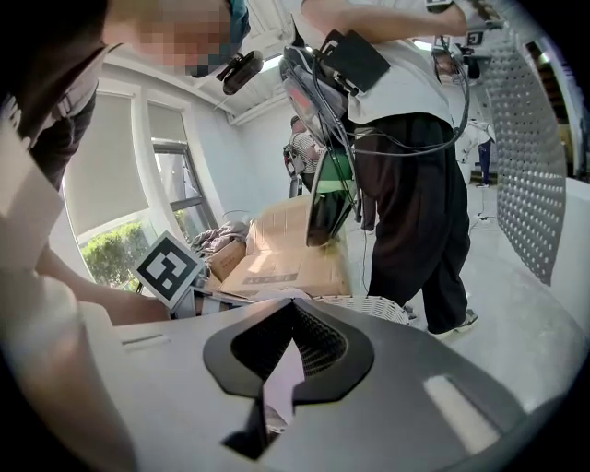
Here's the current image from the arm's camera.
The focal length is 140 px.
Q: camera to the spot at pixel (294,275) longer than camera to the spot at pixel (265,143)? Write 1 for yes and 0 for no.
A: 0
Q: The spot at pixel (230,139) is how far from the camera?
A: 2.18 m.
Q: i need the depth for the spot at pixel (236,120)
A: 2.13 m from the camera.
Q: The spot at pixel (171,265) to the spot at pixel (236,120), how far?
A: 3.13 m or so.
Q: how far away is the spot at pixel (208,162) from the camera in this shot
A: About 1.62 m from the camera.
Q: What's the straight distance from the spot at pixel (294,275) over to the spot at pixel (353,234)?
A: approx 1.25 m
